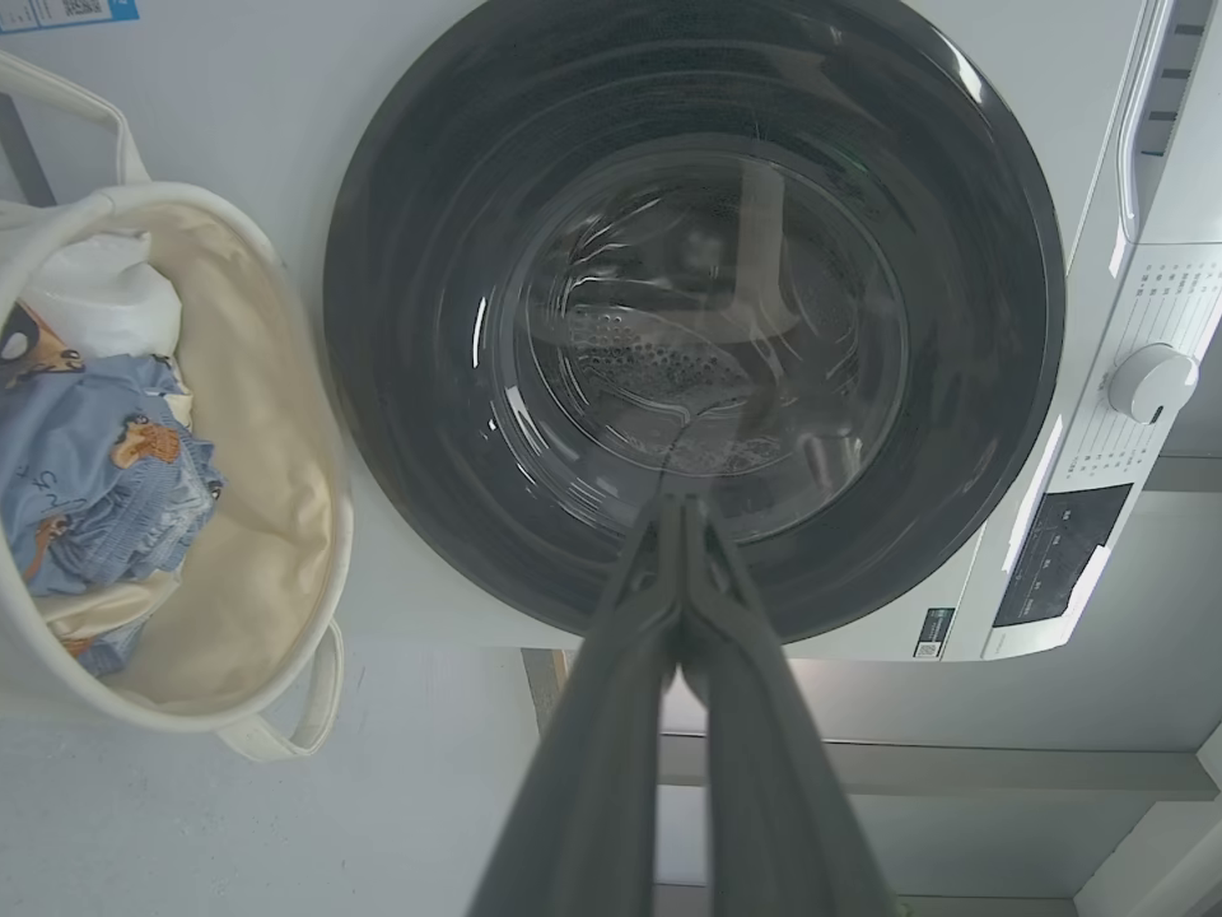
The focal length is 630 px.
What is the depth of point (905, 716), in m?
2.33
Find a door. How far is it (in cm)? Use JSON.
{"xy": [698, 320], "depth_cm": 48.5}
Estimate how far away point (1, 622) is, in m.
0.24
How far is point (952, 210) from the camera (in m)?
0.37
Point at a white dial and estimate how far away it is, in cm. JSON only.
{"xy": [1148, 381], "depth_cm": 43.2}
